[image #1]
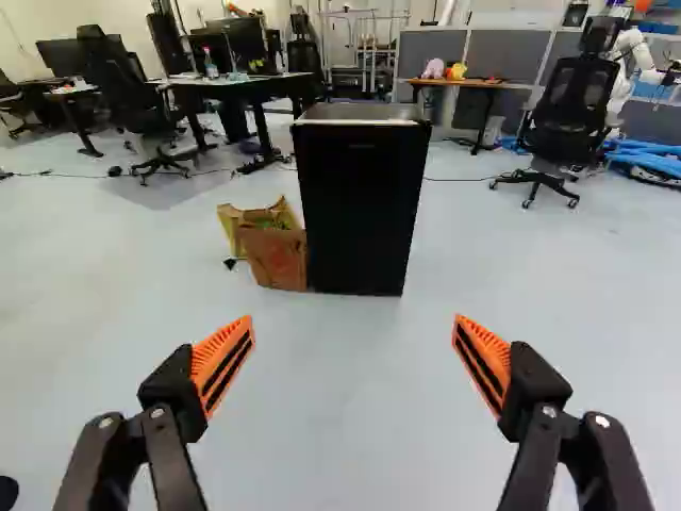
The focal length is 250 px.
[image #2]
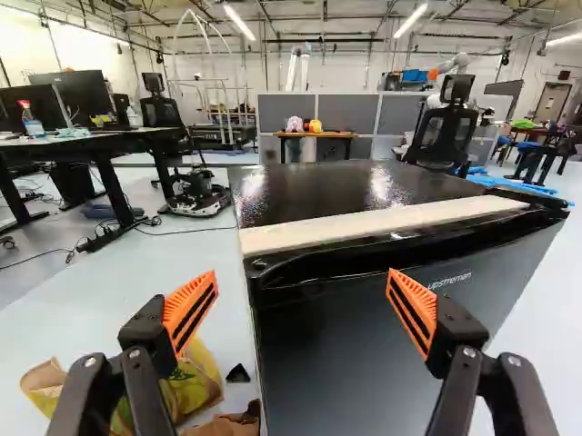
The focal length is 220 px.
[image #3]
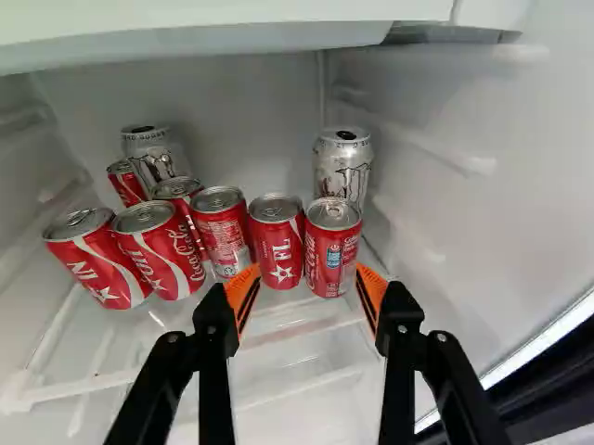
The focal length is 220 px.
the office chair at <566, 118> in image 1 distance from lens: 1.70 metres
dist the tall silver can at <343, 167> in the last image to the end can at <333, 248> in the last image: 0.08 metres
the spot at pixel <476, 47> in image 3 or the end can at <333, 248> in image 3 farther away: the end can at <333, 248> in image 3
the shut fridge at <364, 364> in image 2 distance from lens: 0.27 metres
